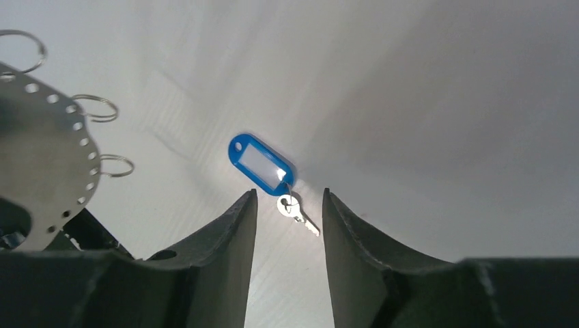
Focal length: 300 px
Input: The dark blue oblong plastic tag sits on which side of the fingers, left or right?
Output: Left.
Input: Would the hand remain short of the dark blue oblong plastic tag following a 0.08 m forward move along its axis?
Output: No.
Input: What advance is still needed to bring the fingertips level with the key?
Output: 0.014 m.
